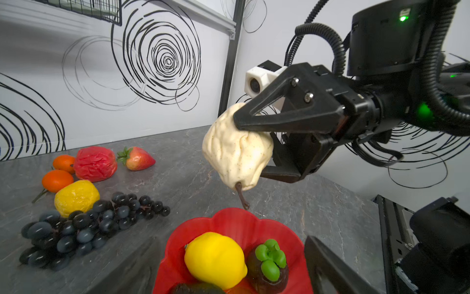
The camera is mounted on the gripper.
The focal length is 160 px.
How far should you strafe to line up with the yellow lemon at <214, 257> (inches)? left 1.0 inches
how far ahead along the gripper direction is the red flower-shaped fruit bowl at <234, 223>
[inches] 5.7 inches
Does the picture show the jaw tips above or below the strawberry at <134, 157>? below
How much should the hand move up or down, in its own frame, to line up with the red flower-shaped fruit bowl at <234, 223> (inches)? down 6.2 inches
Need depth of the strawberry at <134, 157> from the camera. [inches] 15.6 inches
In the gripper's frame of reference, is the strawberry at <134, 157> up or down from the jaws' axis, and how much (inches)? down 4.3 inches
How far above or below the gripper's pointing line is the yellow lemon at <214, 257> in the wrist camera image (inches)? down 4.8 inches
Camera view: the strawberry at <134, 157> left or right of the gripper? left
